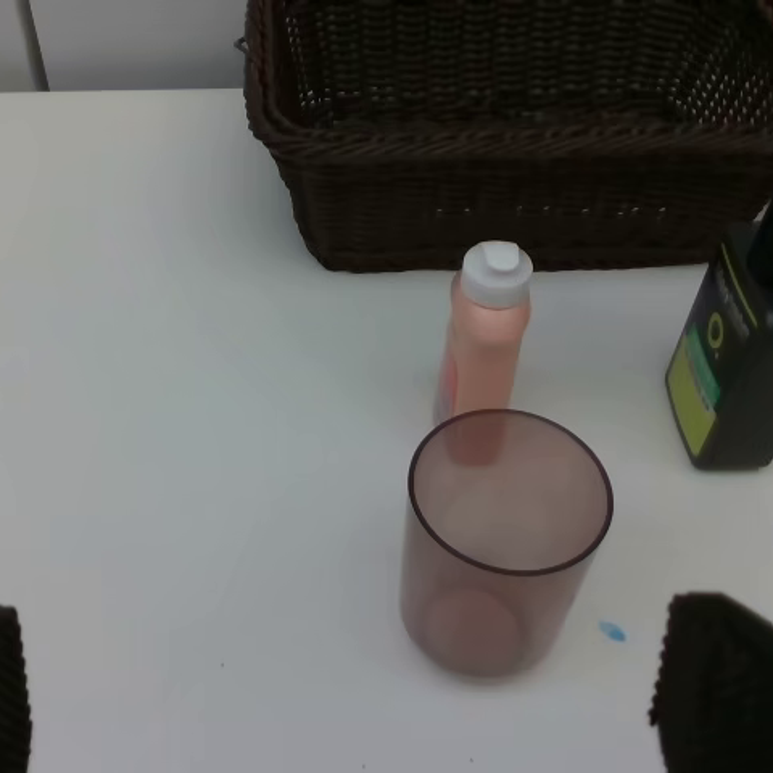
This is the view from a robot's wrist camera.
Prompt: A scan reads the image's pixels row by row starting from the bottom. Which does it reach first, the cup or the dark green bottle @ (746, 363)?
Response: the cup

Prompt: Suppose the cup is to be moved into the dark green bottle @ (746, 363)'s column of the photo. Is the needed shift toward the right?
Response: yes

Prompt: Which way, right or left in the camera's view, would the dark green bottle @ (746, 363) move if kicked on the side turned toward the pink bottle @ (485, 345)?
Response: right

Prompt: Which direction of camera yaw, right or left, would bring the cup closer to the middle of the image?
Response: right

